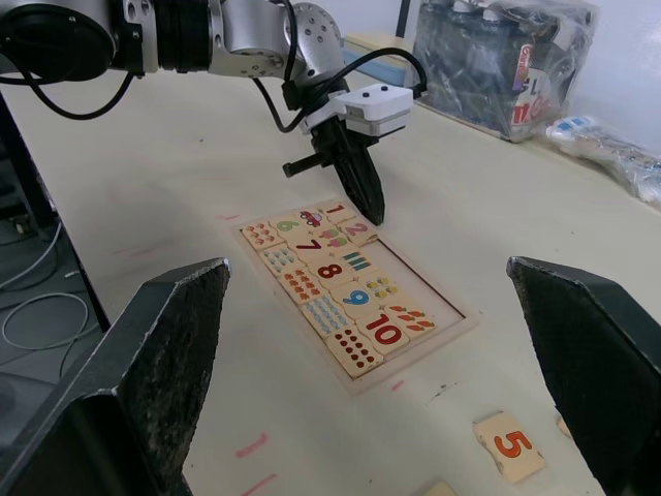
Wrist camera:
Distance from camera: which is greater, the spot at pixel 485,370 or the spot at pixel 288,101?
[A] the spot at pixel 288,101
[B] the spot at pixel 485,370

A

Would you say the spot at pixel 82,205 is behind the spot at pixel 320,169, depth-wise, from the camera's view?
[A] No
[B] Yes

A

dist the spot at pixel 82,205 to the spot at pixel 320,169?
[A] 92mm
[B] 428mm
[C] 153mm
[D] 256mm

D

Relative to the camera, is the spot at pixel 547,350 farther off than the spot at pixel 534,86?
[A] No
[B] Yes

A

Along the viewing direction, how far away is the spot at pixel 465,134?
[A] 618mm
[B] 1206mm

A

